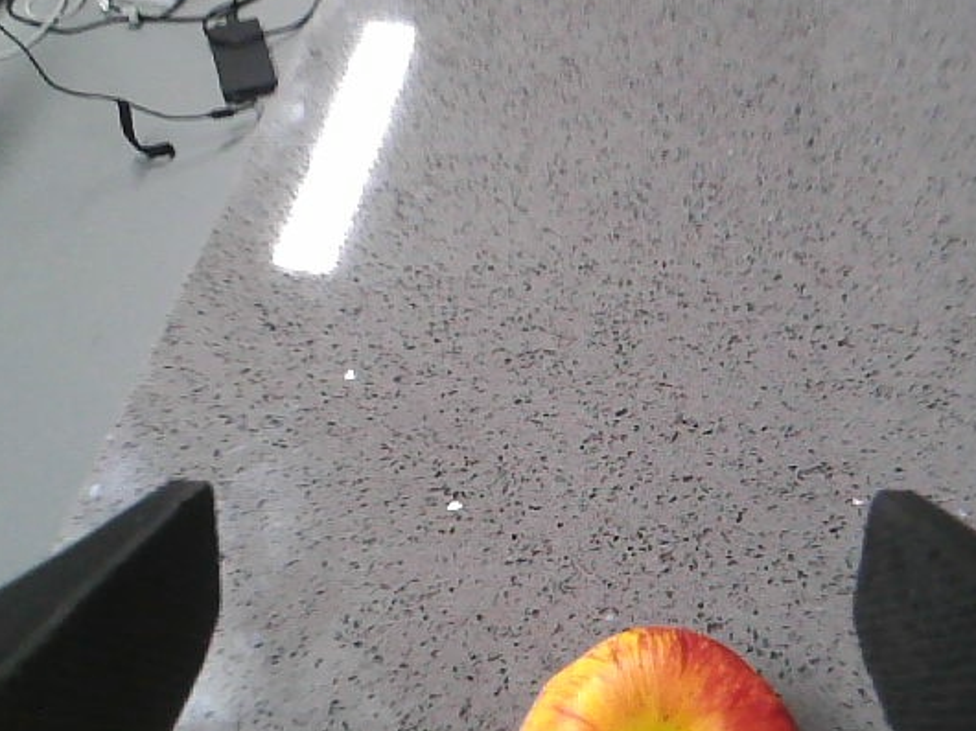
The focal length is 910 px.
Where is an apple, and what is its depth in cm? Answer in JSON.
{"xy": [662, 722], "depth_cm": 20.9}
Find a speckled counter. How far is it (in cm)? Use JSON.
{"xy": [697, 190], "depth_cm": 39.0}
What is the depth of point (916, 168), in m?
0.394
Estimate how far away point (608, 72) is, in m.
0.436
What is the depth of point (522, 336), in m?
0.358
